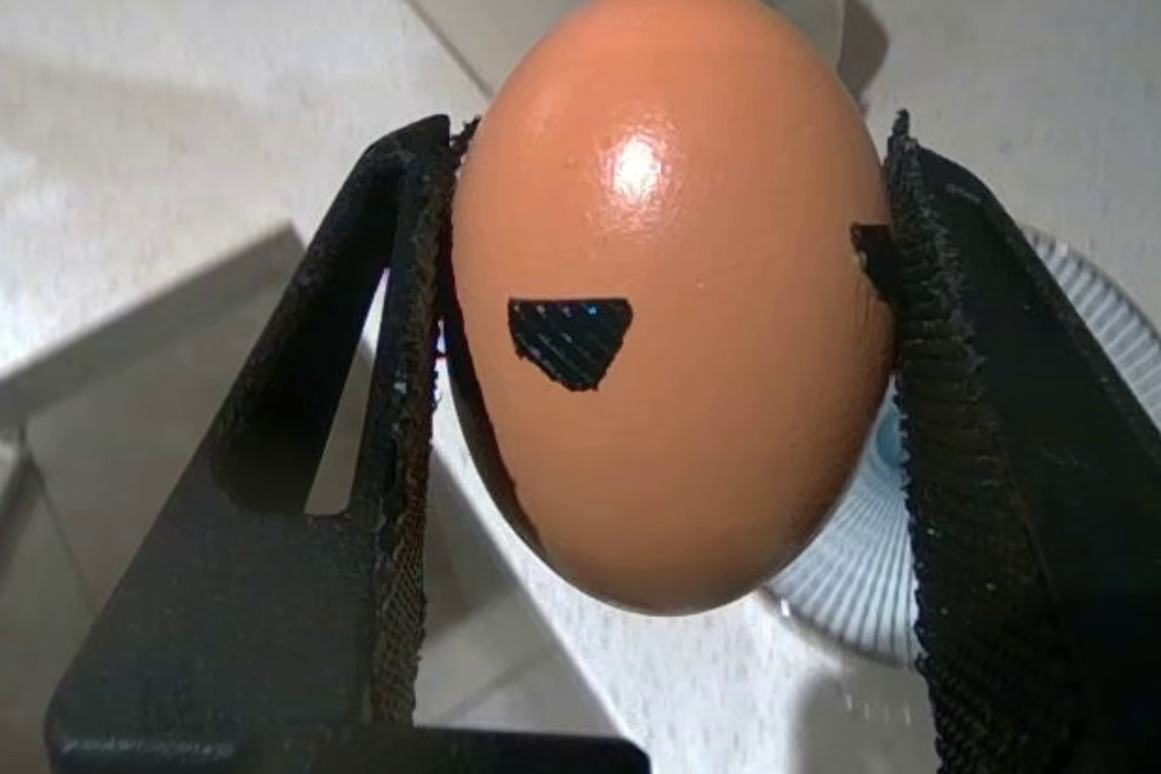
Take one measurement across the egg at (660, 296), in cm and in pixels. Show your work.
Actual size ≈ 3.5 cm
Opposite edges: (454, 296), (881, 296)
Size in pixels = 881 - 454 = 427 px
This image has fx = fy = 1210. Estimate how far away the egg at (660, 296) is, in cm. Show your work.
Distance from the camera = focal length · actual size / size in pixels = 1210 · 3.5 / 427 = 9.9 cm
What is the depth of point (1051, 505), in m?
0.076
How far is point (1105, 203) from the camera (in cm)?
51.0
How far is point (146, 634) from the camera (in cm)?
6.8
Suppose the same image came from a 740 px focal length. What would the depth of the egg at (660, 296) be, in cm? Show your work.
Distance from the camera = focal length · actual size / size in pixels = 740 · 3.5 / 427 = 6.1 cm
